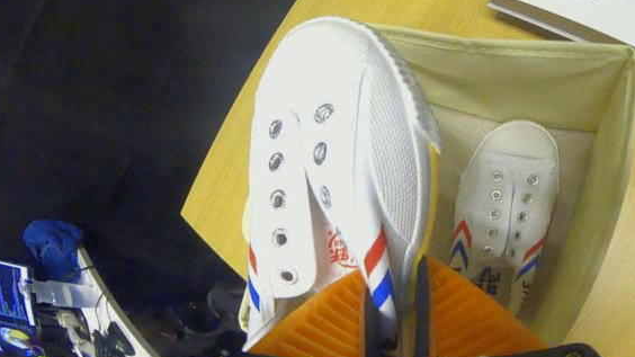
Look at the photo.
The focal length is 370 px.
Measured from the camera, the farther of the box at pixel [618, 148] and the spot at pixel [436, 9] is the spot at pixel [436, 9].
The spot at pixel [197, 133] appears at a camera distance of 100.2 cm.
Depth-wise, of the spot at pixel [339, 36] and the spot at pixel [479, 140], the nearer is the spot at pixel [339, 36].
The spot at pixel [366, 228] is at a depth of 12.5 cm.
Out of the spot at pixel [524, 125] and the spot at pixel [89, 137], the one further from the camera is the spot at pixel [89, 137].
